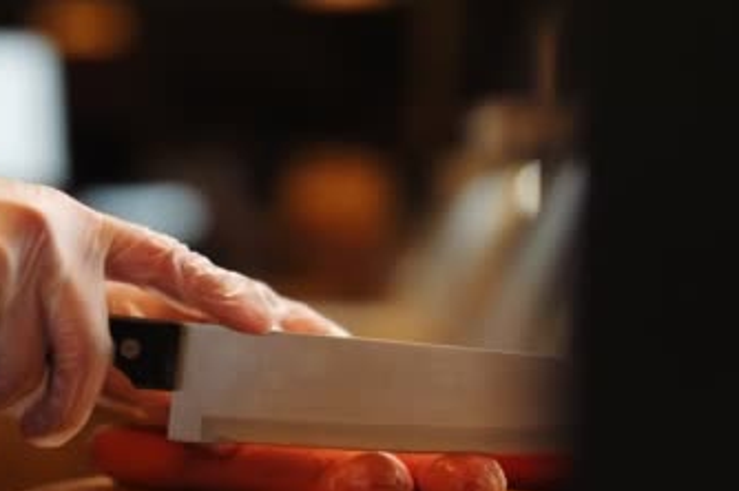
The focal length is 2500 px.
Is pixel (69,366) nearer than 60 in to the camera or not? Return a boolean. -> True
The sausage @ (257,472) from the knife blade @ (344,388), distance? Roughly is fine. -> 2 in.
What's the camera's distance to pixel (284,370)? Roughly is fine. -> 41 in.
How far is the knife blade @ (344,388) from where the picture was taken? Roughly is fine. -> 41 in.
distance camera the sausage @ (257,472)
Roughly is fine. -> 41 in.
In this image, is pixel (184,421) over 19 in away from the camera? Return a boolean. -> True
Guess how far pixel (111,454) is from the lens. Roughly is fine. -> 43 in.
